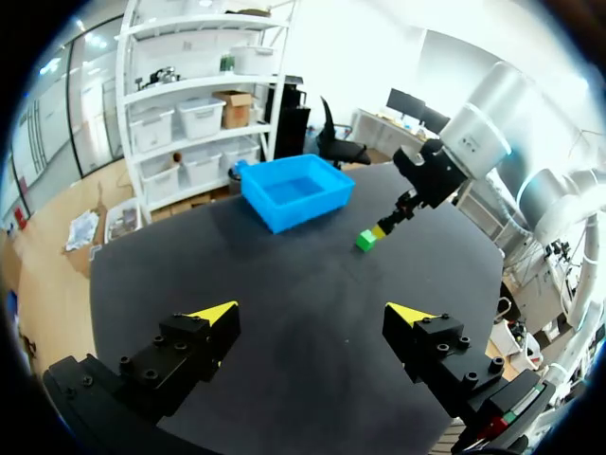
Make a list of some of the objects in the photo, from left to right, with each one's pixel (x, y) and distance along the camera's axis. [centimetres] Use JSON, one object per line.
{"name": "clear plastic storage box", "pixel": [159, 176], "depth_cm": 105.1}
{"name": "brown cardboard box", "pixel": [165, 212], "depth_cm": 126.0}
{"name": "white metal shelf", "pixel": [180, 142], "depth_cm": 99.1}
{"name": "brown cardboard box", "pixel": [185, 206], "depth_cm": 134.4}
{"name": "white metal shelf", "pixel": [186, 191], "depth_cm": 127.9}
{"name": "clear plastic storage box", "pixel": [201, 118], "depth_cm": 96.4}
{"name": "clear plastic storage box", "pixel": [201, 164], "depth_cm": 124.1}
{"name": "brown cardboard box", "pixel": [205, 198], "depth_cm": 144.6}
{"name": "brown cardboard box", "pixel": [236, 114], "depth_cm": 115.4}
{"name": "clear plastic storage box", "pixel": [244, 148], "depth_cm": 153.2}
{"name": "blue plastic bin", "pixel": [287, 192], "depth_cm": 50.5}
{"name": "black office chair", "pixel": [332, 149], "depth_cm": 156.8}
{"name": "white desk", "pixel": [378, 133], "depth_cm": 290.7}
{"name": "black computer monitor", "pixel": [405, 103], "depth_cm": 244.1}
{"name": "black computer monitor", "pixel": [434, 121], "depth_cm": 227.1}

